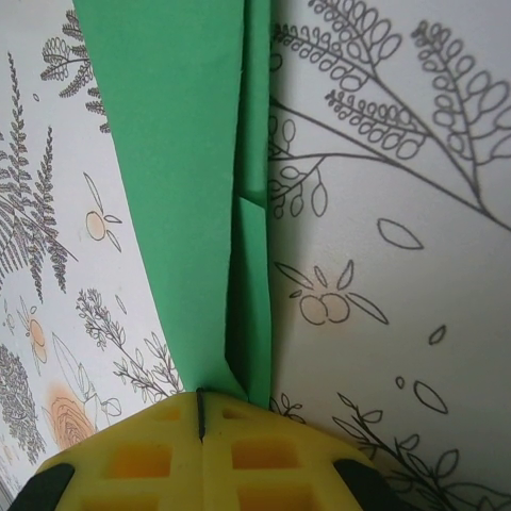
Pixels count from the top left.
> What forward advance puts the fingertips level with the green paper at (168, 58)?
0.7cm.
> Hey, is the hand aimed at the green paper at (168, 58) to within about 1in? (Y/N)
N.
